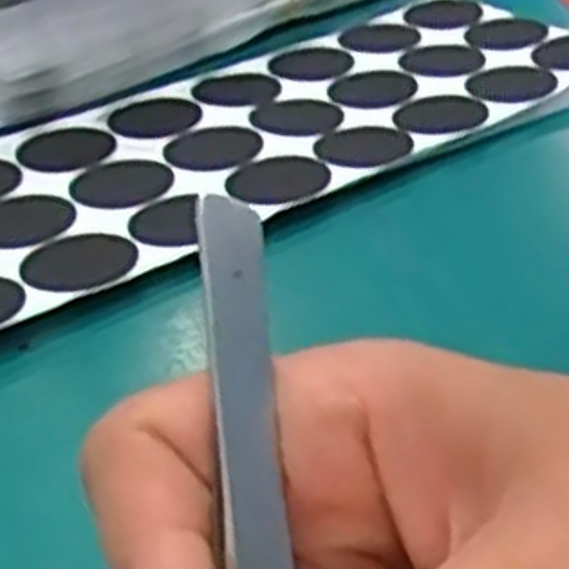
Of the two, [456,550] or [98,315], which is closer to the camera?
[456,550]

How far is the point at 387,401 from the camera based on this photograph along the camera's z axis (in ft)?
0.54

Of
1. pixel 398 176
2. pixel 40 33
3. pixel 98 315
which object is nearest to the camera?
pixel 98 315

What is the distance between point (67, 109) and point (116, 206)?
0.09m

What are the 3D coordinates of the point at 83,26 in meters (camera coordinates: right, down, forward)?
(-0.077, -0.100, 0.475)

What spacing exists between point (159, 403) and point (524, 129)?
12.13 inches

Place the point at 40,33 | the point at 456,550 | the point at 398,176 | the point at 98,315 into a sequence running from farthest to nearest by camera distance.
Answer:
1. the point at 40,33
2. the point at 398,176
3. the point at 98,315
4. the point at 456,550

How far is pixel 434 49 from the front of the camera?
504 millimetres

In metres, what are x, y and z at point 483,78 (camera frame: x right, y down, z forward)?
(0.078, -0.081, 0.473)

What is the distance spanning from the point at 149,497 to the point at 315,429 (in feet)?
0.08

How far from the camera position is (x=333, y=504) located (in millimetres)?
163

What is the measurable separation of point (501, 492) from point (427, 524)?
0.01m

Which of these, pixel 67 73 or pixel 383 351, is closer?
pixel 383 351

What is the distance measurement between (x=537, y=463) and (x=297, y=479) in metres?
0.03

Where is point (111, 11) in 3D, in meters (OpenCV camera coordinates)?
(-0.068, -0.108, 0.484)

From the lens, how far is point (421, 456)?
0.16m

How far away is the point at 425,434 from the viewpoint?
161 mm

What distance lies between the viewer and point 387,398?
0.16m

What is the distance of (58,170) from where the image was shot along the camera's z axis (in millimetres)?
425

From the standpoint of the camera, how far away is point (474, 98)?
1.502 feet

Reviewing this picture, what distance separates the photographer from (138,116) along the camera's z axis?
0.47 meters

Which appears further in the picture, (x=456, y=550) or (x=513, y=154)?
(x=513, y=154)
